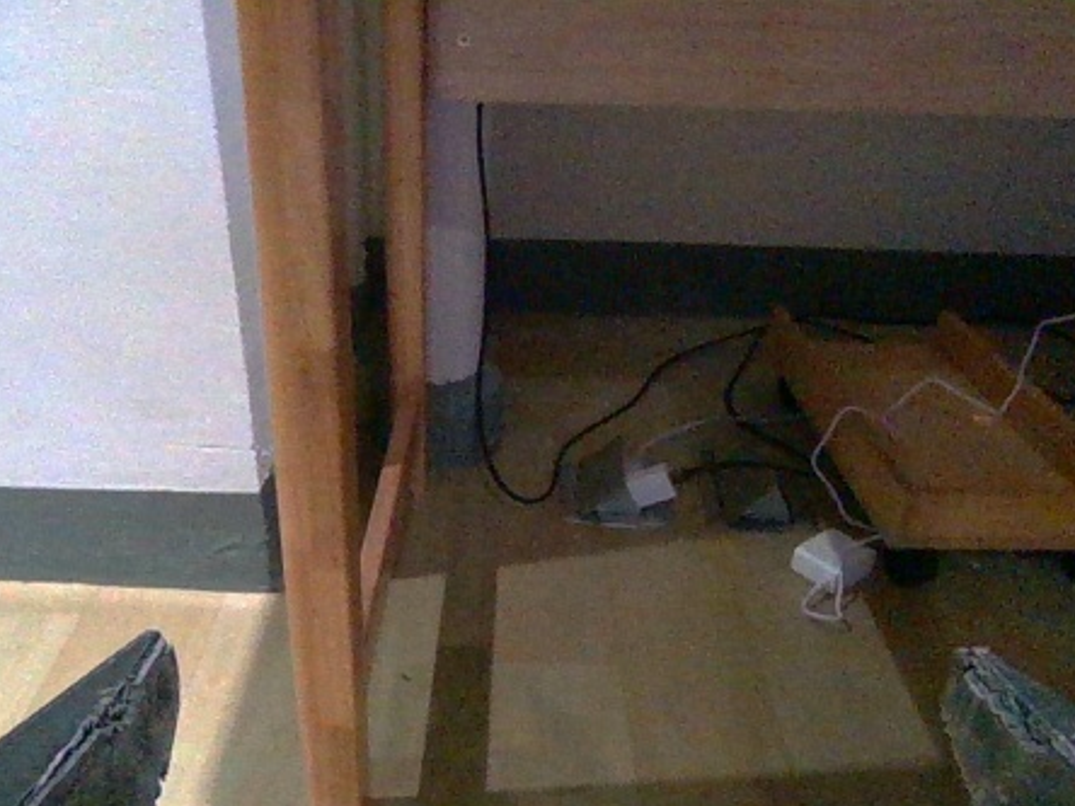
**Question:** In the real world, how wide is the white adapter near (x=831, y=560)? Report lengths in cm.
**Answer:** About 6.6 centimetres.

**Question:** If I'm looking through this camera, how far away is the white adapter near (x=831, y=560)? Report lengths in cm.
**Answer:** About 94.5 centimetres.

